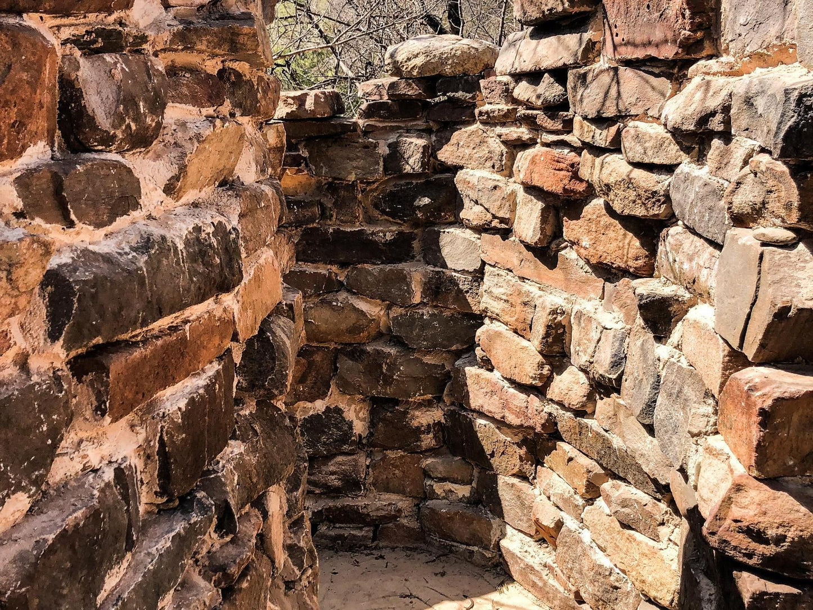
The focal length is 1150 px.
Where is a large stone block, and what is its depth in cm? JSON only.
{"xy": [139, 276], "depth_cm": 210.0}
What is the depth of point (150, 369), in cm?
214.3
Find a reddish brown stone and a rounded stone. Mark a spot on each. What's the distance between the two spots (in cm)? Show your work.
Reddish brown stone: pixel (550, 171), depth: about 352.4 cm
Rounded stone: pixel (440, 56), depth: about 397.4 cm
Gap in the image plane: about 55.6 cm
Depth gap = 397.4 - 352.4 = 45.0 cm
Distance = sqrt(gap in the image plane^2 + depth gap^2) = sqrt(55.6^2 + 45.0^2) = 71.5 cm
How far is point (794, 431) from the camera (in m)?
2.425
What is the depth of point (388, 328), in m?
4.288
